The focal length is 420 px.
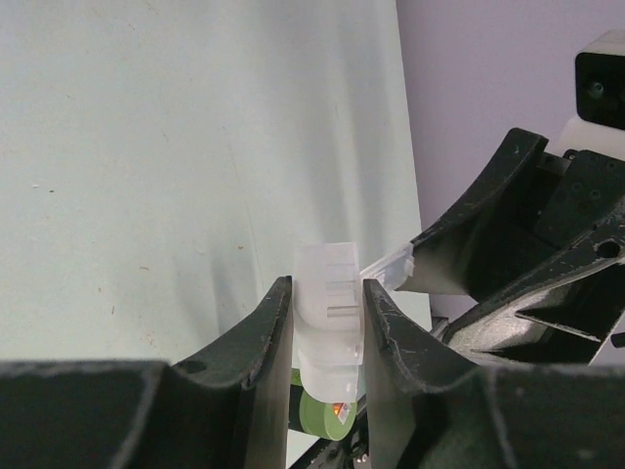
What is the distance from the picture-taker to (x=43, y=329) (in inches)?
10.49

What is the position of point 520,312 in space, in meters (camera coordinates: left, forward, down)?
(-0.088, 0.172, 0.033)

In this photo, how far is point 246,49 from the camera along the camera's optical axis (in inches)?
16.69

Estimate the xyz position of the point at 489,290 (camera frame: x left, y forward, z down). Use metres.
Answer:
(-0.102, 0.236, 0.032)

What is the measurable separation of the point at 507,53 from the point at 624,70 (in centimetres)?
60.1

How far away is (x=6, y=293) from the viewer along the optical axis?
0.252m

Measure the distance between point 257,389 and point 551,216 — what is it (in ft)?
0.655

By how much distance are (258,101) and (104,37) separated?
15.7 cm

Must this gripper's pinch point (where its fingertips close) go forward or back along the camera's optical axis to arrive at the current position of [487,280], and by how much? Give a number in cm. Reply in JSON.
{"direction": "forward", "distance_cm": 8.7}

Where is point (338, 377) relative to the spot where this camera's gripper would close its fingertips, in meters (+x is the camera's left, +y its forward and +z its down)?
(-0.002, -0.003, 0.031)

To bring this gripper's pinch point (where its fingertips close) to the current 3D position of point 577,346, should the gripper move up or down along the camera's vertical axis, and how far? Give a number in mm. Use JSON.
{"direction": "down", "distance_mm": 33}

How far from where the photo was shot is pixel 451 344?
0.529 feet

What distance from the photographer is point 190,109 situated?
1.198ft

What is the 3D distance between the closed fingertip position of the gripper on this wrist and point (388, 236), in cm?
52.0

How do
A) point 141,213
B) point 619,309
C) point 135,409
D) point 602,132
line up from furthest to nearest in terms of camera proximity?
point 141,213 > point 602,132 > point 619,309 > point 135,409

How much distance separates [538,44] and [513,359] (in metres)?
0.683

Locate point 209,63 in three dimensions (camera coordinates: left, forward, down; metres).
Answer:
(0.092, 0.384, -0.154)

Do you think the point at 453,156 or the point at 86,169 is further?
the point at 453,156

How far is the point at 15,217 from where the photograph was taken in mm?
258

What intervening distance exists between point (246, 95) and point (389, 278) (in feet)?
0.948

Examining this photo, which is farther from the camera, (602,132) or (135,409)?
(602,132)

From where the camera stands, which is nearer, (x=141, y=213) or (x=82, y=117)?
(x=82, y=117)

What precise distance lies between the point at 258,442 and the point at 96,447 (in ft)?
0.133

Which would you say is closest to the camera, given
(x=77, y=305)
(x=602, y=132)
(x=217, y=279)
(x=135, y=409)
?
(x=135, y=409)

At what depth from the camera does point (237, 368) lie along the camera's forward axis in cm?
7.3

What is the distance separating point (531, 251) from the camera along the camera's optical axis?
217 mm

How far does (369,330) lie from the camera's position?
0.115 metres
